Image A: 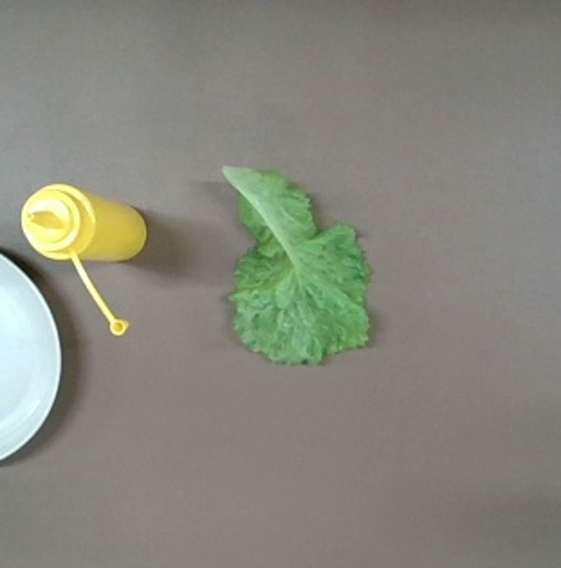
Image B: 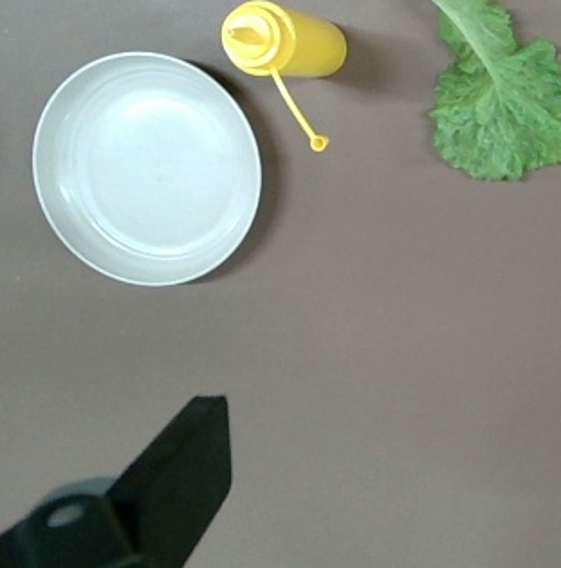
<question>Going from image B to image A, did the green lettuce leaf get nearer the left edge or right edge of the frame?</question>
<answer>Left edge.</answer>
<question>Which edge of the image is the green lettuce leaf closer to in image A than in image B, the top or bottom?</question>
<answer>Bottom.</answer>
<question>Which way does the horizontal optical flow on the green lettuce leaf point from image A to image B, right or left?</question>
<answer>Right.</answer>
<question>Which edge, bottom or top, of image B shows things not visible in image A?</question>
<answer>Bottom.</answer>
